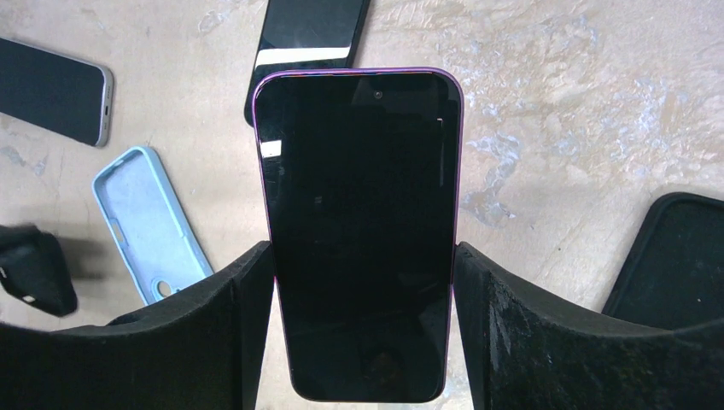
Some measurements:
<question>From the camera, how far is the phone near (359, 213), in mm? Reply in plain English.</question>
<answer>The estimated depth of the phone near (359, 213) from the camera is 135 mm.</answer>
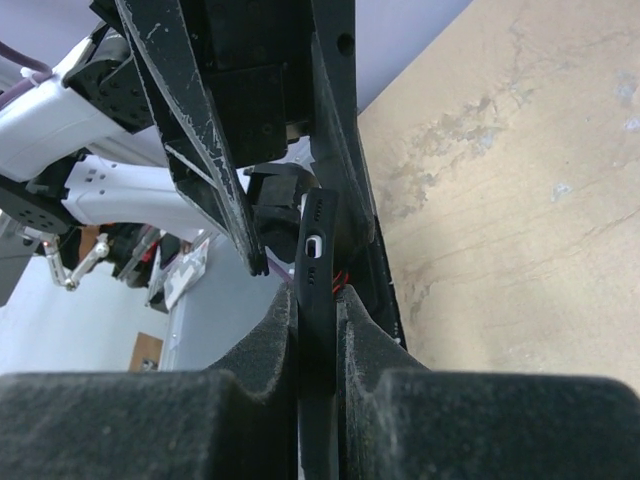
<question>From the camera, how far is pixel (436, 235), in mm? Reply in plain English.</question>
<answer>The estimated depth of pixel (436, 235) from the camera is 434 mm.</answer>
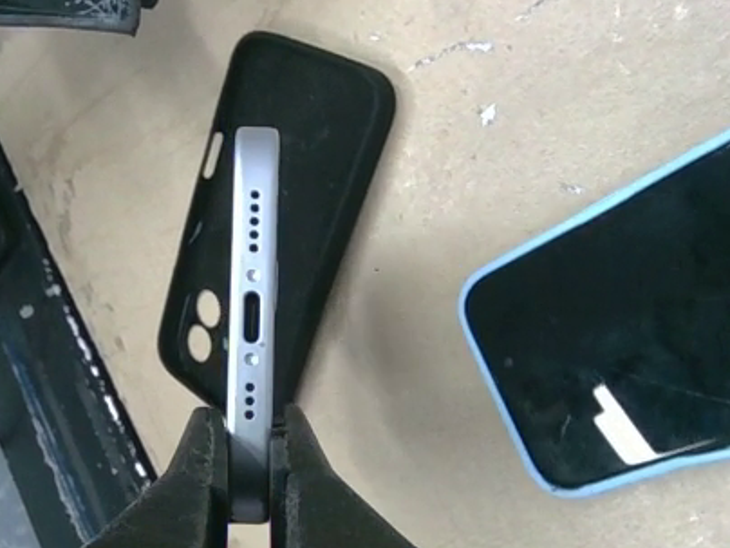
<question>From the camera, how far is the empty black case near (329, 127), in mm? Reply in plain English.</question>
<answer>The estimated depth of the empty black case near (329, 127) from the camera is 293 mm.</answer>
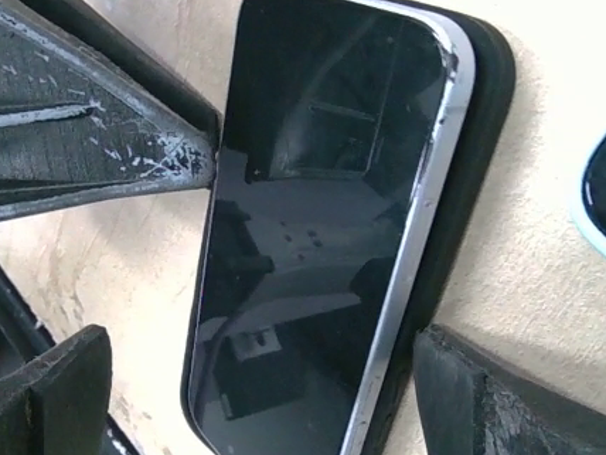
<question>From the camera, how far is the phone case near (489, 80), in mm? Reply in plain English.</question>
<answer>The estimated depth of the phone case near (489, 80) from the camera is 128 mm.</answer>
